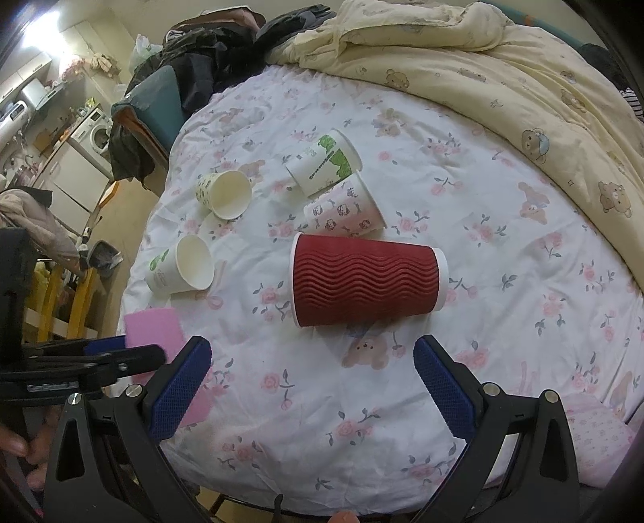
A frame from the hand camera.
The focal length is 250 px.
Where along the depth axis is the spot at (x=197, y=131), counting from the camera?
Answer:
I'd say 49.1 centimetres.
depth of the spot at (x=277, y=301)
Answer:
26.9 centimetres.
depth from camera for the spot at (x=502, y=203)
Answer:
Maybe 22.8 centimetres.
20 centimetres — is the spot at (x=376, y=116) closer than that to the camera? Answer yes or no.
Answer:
no
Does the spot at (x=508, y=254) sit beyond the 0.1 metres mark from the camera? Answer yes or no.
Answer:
yes
